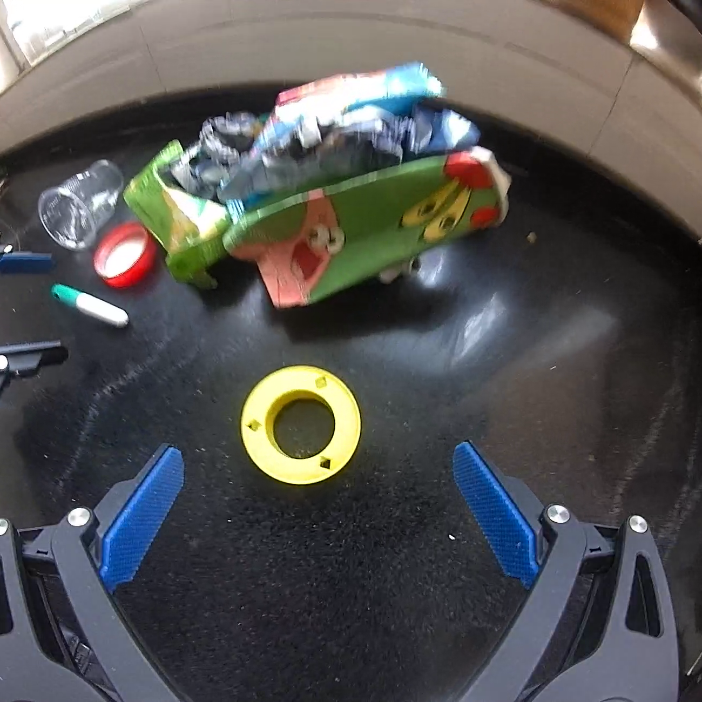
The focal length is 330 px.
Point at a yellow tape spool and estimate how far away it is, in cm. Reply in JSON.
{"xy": [285, 386], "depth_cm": 15.7}
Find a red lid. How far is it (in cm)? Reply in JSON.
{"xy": [123, 259], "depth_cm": 21.4}
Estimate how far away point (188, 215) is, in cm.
17.2
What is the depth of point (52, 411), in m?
0.181
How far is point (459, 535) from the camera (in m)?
0.139
